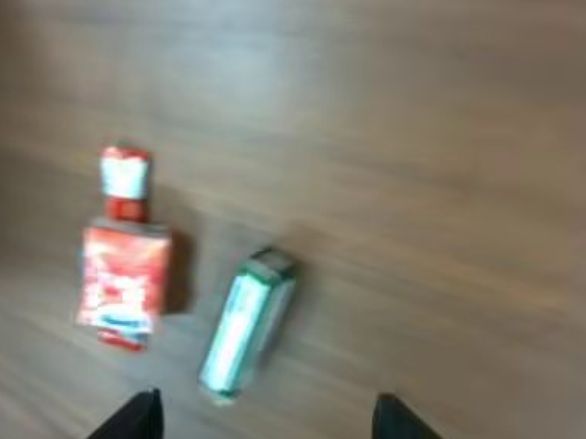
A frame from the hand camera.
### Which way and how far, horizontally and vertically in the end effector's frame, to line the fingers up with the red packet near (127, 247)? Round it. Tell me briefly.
It's 0.09 metres left and 0.07 metres down.

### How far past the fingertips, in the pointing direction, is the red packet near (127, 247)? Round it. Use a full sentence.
Moving straight along its axis, the tool tip reaches the level of the red packet near (127, 247) after 0.21 metres.

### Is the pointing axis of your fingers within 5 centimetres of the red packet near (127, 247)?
No.

